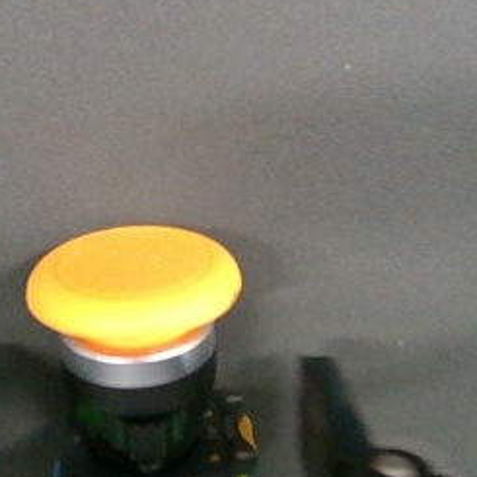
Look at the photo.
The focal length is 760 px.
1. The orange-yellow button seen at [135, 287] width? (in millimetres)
~38 millimetres.
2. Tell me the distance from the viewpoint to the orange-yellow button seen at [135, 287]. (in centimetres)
~13.5 centimetres.
